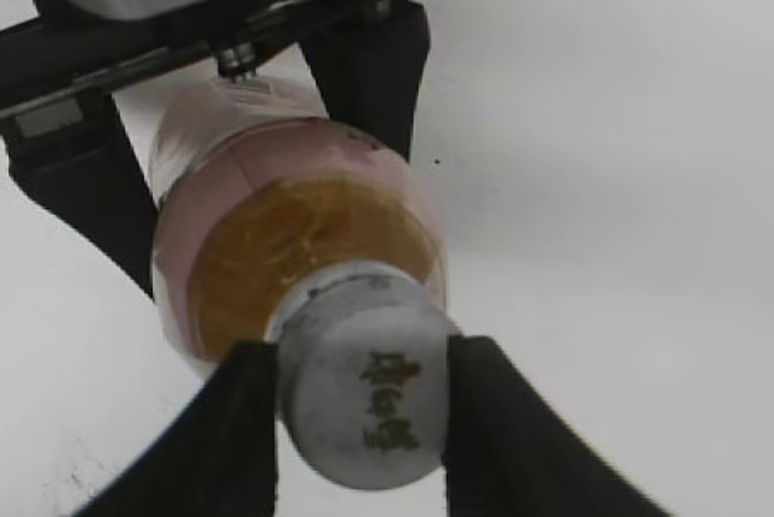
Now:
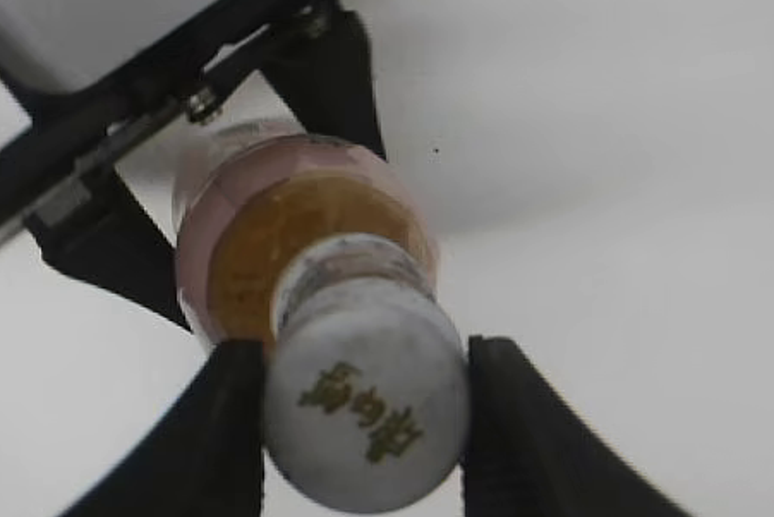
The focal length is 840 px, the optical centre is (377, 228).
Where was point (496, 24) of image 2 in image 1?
[532, 51]
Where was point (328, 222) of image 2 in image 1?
[348, 230]
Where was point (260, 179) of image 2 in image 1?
[279, 164]
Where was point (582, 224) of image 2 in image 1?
[556, 275]
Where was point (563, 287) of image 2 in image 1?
[519, 332]
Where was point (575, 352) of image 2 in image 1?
hidden
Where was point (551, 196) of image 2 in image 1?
[534, 239]
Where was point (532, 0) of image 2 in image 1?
[574, 38]
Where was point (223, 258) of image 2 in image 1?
[217, 242]
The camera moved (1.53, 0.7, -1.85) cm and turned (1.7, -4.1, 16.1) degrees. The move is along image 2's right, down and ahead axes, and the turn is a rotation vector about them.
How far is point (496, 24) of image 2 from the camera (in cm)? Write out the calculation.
Same point in image 1: (532, 51)
Lens distortion: small
Without the rotation = (532, 51) rotated by (-1.7, 4.1, -16.1) degrees = (541, 30)
Shift in x = 541 - 496 = 45 px
Pixels from centre = 541 - 377 = 164 px
Depth = (focal length × move right - pixels from centre × move ahead) / shift = (840 × 1.53 - 164 × (-1.85)) / 45 = (1285.2 - (-303.4)) / 45 = 1588.6 / 45 = 35.3 cm
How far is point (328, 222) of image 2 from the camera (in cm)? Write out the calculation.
Same point in image 1: (348, 230)
Lens distortion: small
Without the rotation = (348, 230) rotated by (-1.7, 4.1, -16.1) degrees = (413, 254)
Shift in x = 413 - 328 = 85 px
Pixels from centre = 413 - 377 = 36 px
Depth = (focal length × move right - pixels from centre × move ahead) / shift = (840 × 1.53 - 36 × (-1.85)) / 85 = (1285.2 - (-66.6)) / 85 = 1351.8 / 85 = 15.9 cm
